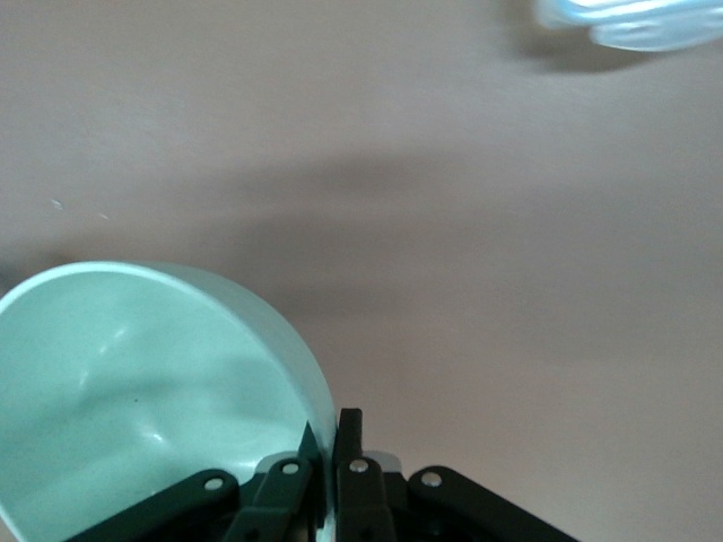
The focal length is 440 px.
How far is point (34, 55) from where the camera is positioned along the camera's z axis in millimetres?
337

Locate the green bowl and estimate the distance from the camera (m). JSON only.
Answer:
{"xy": [146, 385], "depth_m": 0.185}

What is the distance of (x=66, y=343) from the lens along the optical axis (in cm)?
16.4

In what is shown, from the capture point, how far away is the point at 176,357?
0.607 feet

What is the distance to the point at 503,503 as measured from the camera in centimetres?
10.0

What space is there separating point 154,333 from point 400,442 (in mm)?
265

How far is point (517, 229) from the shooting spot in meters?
0.316

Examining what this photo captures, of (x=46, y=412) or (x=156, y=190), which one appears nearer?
(x=46, y=412)

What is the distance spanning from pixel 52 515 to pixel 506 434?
0.317 metres

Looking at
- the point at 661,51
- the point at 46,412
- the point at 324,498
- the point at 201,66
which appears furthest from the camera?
the point at 201,66

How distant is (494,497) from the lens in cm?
10.2

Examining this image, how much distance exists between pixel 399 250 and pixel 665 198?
0.184m

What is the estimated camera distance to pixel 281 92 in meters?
0.310

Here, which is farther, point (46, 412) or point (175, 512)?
point (46, 412)

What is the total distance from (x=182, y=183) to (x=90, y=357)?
0.207 metres

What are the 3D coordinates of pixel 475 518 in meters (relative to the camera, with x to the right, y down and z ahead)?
(0.024, 0.053, 0.094)

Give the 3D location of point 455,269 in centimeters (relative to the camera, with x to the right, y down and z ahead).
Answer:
(7.0, -0.3, 33.3)

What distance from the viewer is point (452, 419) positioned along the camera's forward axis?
1.212 feet
